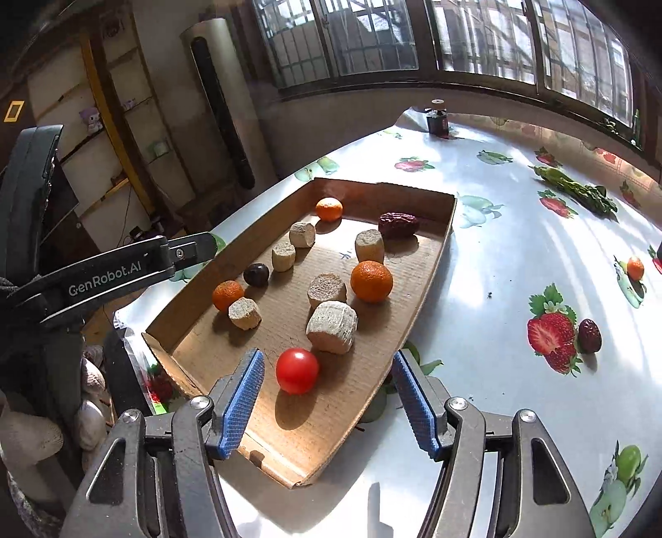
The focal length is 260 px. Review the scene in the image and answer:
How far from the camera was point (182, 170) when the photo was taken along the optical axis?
1.529 meters

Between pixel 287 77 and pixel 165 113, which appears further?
pixel 287 77

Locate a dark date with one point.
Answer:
(588, 330)

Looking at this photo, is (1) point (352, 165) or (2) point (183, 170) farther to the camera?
(2) point (183, 170)

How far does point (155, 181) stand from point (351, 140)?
1.420 meters

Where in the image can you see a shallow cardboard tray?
[430, 282]

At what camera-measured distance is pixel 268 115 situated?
1.642 m

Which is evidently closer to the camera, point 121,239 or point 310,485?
point 310,485

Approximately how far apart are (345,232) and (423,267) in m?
0.102

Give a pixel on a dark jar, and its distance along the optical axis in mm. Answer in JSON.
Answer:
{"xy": [437, 120], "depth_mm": 494}

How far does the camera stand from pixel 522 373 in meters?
0.140

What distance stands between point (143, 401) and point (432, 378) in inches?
8.90

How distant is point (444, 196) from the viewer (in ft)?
0.818

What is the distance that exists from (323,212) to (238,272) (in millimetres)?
125

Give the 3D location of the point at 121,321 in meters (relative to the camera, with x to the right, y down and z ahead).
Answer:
(-0.256, 0.044, 0.237)

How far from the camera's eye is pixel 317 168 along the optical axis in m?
0.415

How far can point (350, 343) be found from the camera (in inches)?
6.75

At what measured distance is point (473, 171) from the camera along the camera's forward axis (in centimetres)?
35.7

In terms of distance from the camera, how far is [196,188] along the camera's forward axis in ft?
5.456

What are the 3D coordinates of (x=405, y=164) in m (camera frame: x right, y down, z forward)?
(0.143, -0.221, 0.411)

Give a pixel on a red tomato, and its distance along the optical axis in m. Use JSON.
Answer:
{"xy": [297, 371], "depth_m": 0.157}
